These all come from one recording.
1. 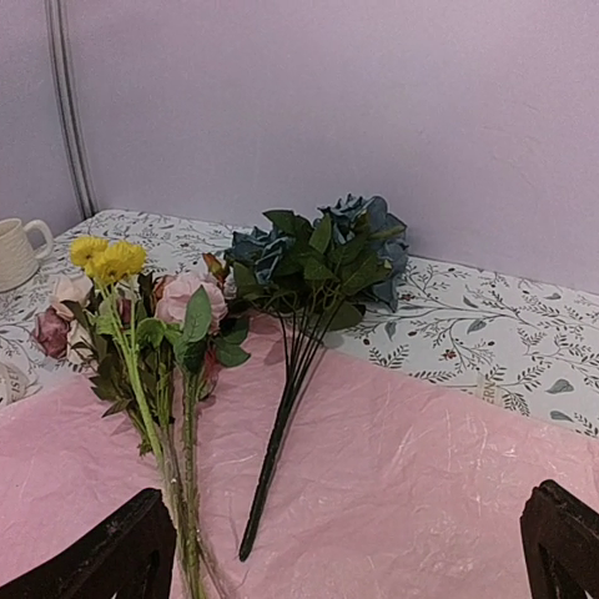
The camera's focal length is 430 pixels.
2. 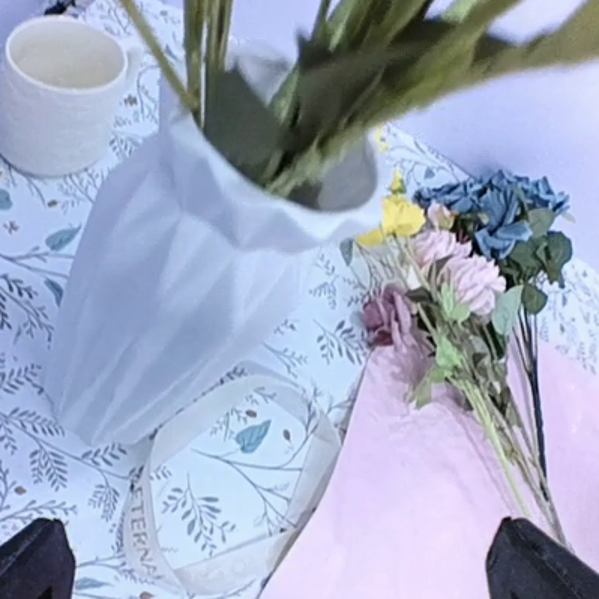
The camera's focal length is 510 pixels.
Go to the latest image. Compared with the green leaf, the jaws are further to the left in the image.
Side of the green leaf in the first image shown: left.
